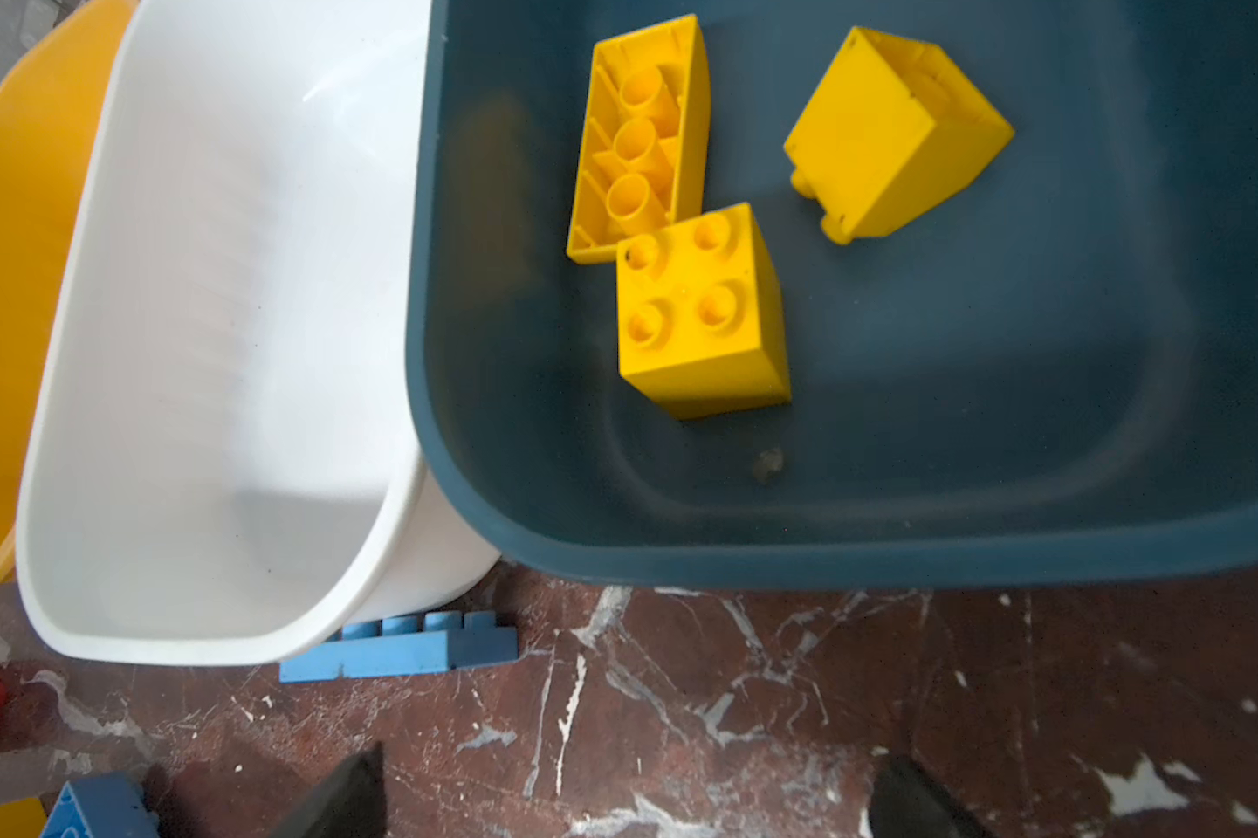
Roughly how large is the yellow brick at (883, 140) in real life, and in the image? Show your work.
Physical span ≈ 3.9 cm
Edges: (825, 76), (939, 202)
Span in the image = √((939 - 825)² + (202 - 76)²) = 170 px
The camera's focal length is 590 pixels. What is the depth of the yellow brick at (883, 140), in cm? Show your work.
Distance from the camera = focal length × physical span / span in the image = 590 × 3.9 / 170 = 13.5 cm
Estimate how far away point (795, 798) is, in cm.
13.8
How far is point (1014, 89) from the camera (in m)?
0.14
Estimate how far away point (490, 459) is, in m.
0.12
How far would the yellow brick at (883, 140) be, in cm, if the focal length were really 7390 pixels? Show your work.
Distance from the camera = focal length × physical span / span in the image = 7390 × 3.9 / 170 = 169.5 cm
